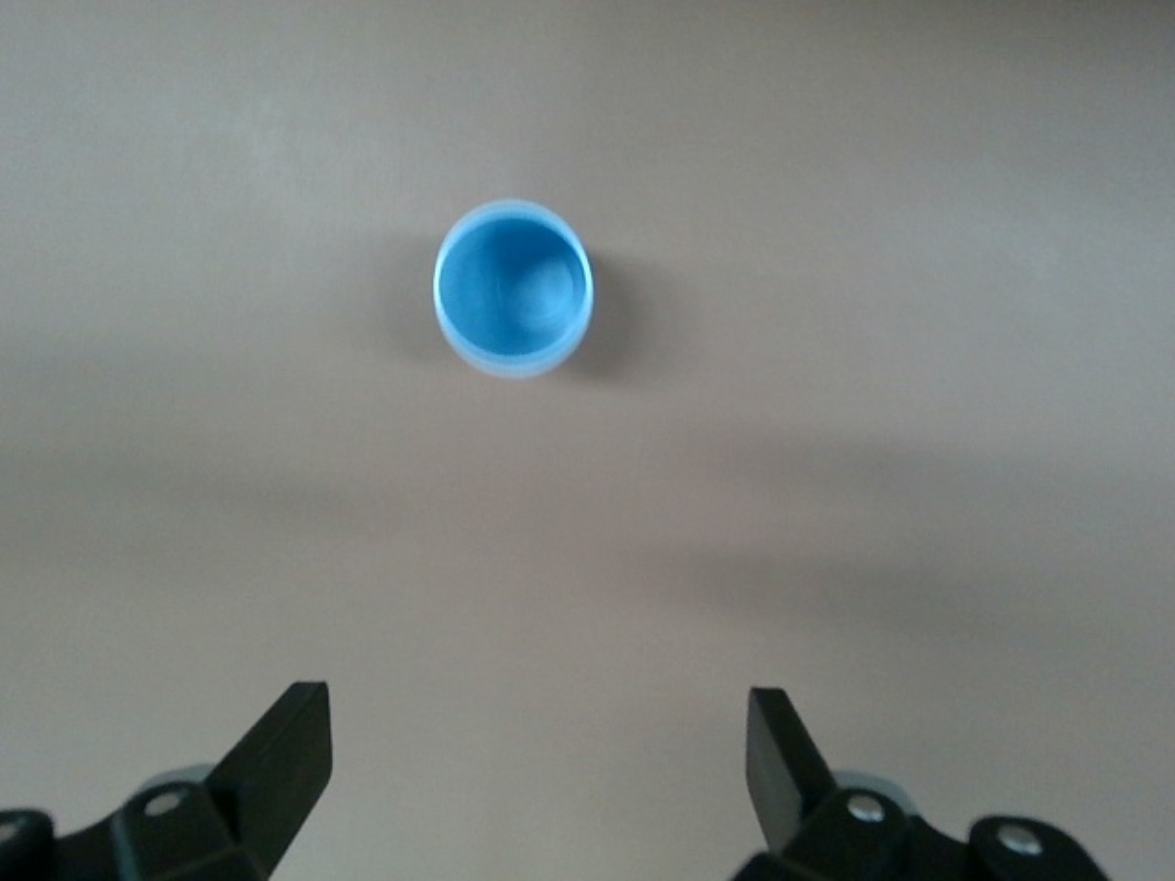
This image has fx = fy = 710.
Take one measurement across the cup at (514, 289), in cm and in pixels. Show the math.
Real size ≈ 8.9 cm
Opposite edges: (514, 200), (514, 377)
Size in the image = 377 − 200 = 177 px
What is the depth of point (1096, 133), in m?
0.41
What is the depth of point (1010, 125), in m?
0.41
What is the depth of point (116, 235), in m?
0.44
